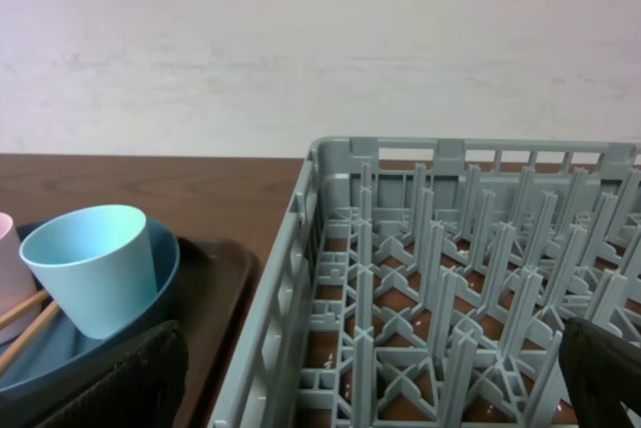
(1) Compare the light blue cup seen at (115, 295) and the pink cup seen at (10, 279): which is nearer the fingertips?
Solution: Comparing the light blue cup seen at (115, 295) with the pink cup seen at (10, 279), the fingertips are nearer to the light blue cup.
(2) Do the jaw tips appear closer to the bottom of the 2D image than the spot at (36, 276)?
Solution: Yes.
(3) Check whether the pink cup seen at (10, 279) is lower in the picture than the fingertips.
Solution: No.
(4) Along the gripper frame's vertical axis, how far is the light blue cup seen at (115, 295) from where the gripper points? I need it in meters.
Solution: The up/down offset of the light blue cup seen at (115, 295) from the tool axis, in the end effector's frame, is 0.096 m down.
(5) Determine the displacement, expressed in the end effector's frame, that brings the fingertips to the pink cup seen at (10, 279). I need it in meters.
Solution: The hand-frame displacement from the fingertips to the pink cup seen at (10, 279) is 0.256 m left, 0.087 m down and 0.156 m forward.
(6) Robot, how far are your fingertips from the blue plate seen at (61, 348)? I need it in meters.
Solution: From the end effector fingertips to the blue plate it is 0.305 m.
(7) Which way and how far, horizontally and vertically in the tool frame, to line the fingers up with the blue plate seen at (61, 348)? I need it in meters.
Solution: The in-plane displacement from the gripper axis to the blue plate seen at (61, 348) amounts to 0.229 m left and 0.141 m down.
